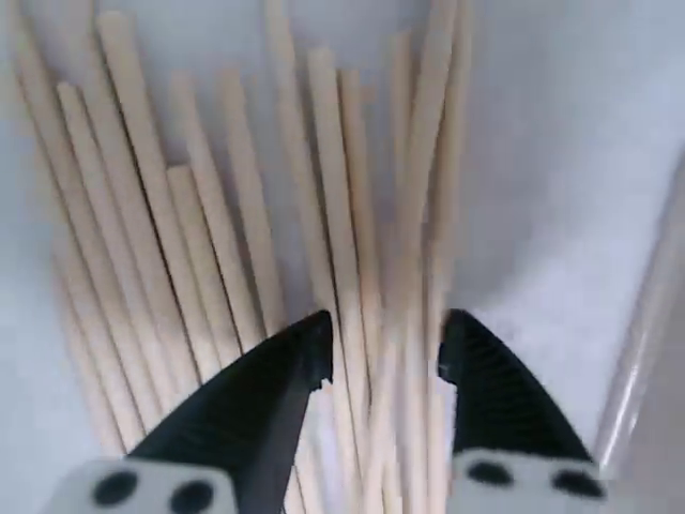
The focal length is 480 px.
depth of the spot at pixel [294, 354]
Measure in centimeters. Around 11.6 cm.
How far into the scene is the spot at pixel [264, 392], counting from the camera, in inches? Around 4.0 in.
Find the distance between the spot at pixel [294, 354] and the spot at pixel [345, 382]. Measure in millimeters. Around 32 mm.
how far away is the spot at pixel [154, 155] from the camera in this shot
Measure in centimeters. Around 11.9 cm.
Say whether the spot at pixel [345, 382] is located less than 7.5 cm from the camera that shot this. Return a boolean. False
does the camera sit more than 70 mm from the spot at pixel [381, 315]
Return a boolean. True
